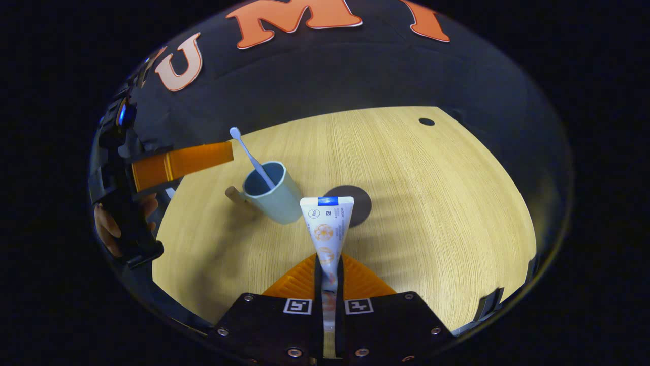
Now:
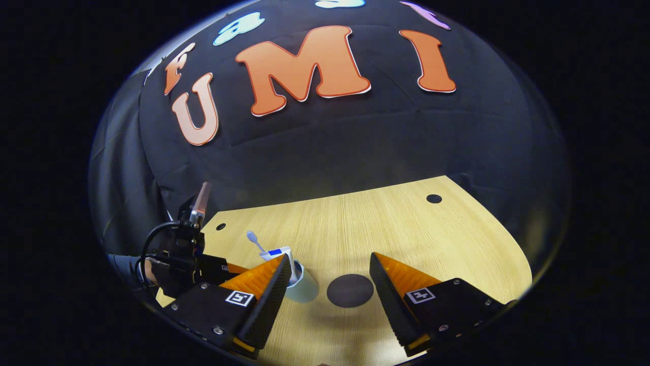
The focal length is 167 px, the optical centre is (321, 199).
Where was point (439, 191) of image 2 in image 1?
[431, 117]
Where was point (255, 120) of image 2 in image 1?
[240, 53]
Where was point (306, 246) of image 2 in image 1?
[295, 159]
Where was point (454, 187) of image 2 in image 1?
[446, 116]
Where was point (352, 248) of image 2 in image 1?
[343, 158]
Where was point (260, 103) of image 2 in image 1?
[247, 39]
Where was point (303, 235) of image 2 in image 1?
[293, 152]
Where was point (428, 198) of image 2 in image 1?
[421, 120]
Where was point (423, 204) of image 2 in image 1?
[415, 124]
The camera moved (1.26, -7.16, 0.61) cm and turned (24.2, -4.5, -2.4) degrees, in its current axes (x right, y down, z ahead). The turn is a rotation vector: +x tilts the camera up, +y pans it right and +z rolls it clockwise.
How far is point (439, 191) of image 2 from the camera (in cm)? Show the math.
Same point in image 1: (431, 117)
Lens distortion: too large to triangulate
Depth ~ 44.9 cm
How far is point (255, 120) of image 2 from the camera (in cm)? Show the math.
Same point in image 1: (240, 53)
Lens distortion: too large to triangulate
Depth ~ 43.0 cm
